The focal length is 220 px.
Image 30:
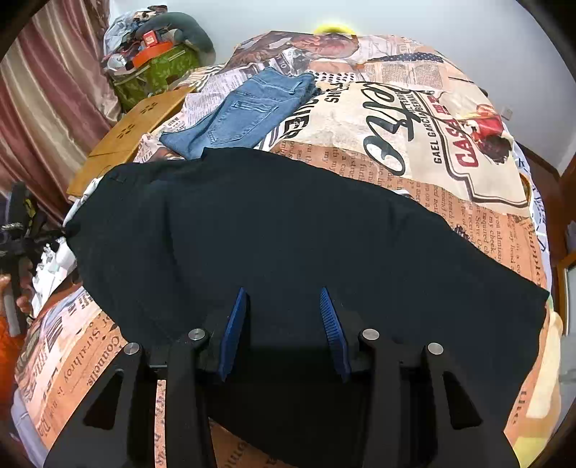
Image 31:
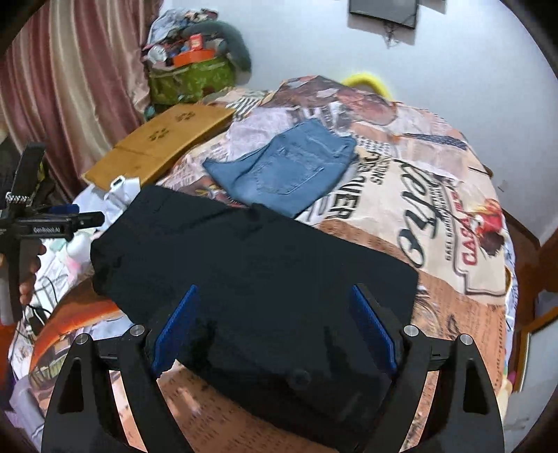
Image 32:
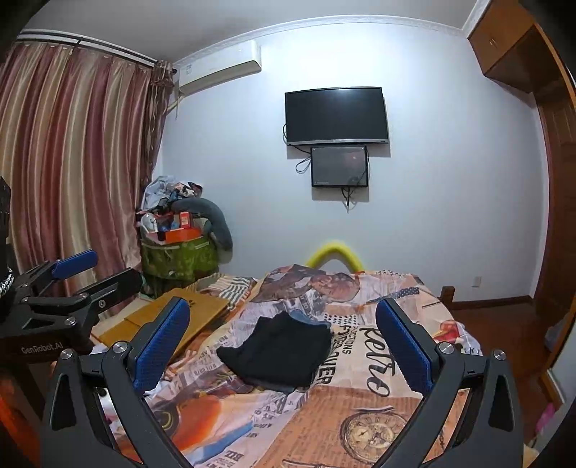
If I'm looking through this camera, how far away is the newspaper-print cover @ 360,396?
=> 36.1 centimeters
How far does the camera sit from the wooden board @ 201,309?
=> 85.2 centimeters
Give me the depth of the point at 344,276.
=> 90.1 centimeters
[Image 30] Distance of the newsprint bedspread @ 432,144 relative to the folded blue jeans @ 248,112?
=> 33.8 centimeters
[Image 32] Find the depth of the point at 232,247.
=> 190.4 centimeters
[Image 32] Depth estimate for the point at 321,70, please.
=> 135.1 centimeters
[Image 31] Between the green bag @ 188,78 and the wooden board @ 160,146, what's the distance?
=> 95.2 centimeters
